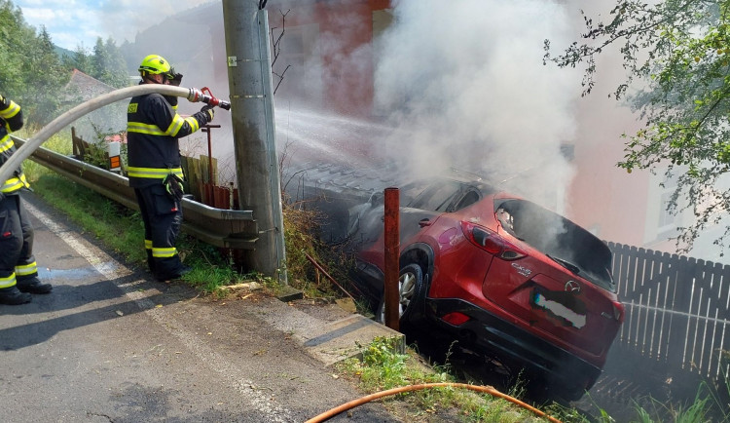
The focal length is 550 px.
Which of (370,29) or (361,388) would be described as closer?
(361,388)

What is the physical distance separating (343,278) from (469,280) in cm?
153

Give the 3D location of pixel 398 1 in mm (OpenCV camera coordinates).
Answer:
(580, -3621, 9445)

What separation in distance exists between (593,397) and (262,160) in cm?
464

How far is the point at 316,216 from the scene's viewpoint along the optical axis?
18.7 feet

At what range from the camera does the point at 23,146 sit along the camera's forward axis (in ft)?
7.82

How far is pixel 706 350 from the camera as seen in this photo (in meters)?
6.82

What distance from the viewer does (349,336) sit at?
3.58 metres

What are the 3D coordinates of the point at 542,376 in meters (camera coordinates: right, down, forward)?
(1.45, 1.34, 4.46)

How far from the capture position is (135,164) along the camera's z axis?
13.9 ft

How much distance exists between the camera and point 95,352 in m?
3.30

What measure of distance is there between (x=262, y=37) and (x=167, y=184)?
4.42 feet

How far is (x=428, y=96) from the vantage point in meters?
8.43

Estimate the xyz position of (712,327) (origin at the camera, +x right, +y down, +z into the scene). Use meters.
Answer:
(4.33, 1.45, 6.81)

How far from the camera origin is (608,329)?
14.8 ft

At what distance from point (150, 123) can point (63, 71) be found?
23518 millimetres

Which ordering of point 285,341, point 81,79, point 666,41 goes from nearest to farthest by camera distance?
point 285,341
point 666,41
point 81,79

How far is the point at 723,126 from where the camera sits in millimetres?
6320

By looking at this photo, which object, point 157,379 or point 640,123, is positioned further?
point 640,123

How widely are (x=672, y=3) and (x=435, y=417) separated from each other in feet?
17.4

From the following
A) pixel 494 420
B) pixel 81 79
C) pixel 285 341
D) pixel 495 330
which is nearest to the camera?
pixel 494 420

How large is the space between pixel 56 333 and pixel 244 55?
2.33m
